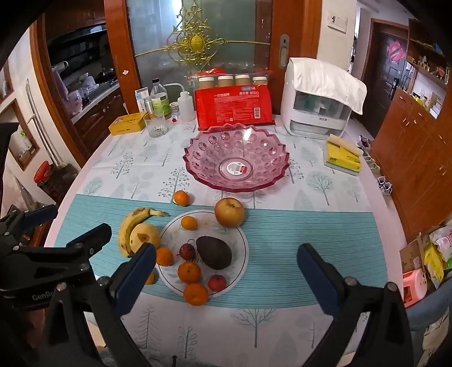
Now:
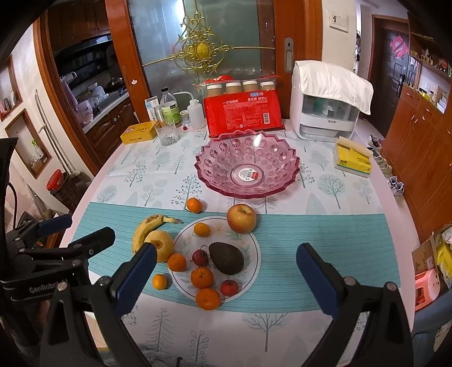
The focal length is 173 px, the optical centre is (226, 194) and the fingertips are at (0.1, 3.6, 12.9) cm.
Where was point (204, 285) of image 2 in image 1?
[192, 280]
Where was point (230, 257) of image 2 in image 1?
[218, 251]
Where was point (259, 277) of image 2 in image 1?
[247, 272]
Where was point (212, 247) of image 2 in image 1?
[199, 241]
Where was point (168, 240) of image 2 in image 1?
[155, 233]
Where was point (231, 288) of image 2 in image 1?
[219, 283]
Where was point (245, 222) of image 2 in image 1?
[233, 216]
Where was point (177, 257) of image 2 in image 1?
[164, 250]
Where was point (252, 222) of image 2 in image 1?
[240, 216]
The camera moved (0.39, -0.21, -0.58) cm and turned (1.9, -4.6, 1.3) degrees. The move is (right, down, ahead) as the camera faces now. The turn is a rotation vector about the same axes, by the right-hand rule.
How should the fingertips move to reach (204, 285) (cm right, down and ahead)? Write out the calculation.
In image 1: (192, 280)
Lens distortion: too large to triangulate
Depth ≈ 29.3 cm
Right of the camera ≈ -4.1 cm
Down from the camera ≈ 17.2 cm
Offset = (right, down, depth) - fingertips = (-4.1, 17.2, 29.3) - (0.1, 3.6, 12.9) = (-4.2, 13.6, 16.4) cm
Would the fingertips close on that exact spot? no
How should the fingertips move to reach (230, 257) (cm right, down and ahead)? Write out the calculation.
In image 1: (218, 251)
Lens distortion: small
Without the rotation = (218, 251) rotated by (-1.9, 4.6, -1.3) degrees = (233, 257)
Shift in x = 233 - 230 = 3 px, too small to triangulate
Depth ≈ 30.5 cm
Right of the camera ≈ 0.7 cm
Down from the camera ≈ 11.7 cm
Offset = (right, down, depth) - fingertips = (0.7, 11.7, 30.5) - (0.1, 3.6, 12.9) = (0.6, 8.1, 17.6) cm
Would the fingertips close on that exact spot? no
